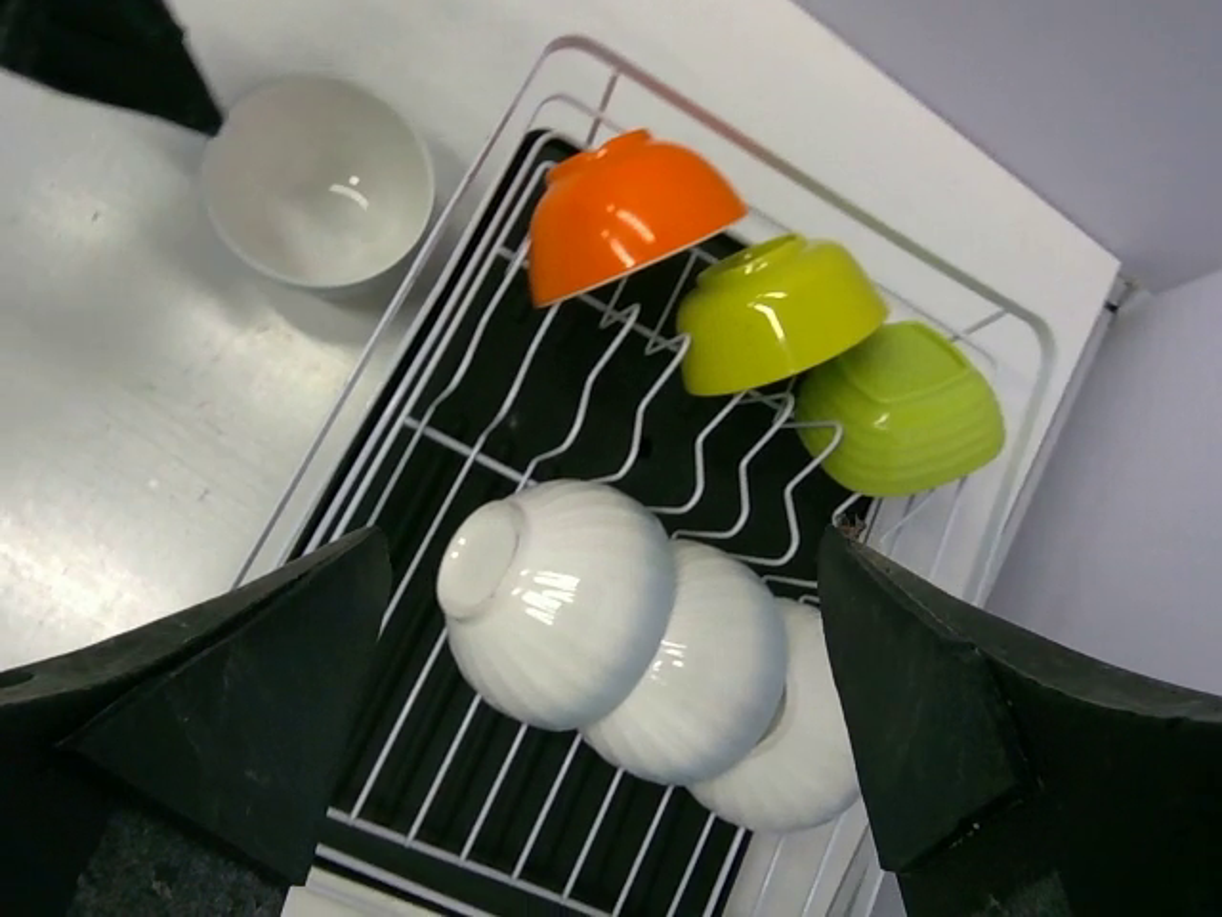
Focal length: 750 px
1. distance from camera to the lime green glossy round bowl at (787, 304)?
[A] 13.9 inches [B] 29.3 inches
[A]
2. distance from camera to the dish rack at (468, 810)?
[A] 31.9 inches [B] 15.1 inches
[B]
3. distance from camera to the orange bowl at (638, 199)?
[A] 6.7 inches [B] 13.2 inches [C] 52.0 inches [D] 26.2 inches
[B]
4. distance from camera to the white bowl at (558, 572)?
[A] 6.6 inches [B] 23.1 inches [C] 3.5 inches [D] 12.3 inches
[D]
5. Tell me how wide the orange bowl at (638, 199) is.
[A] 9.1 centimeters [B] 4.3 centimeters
[A]
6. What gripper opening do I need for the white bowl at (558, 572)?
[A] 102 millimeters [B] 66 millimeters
[A]
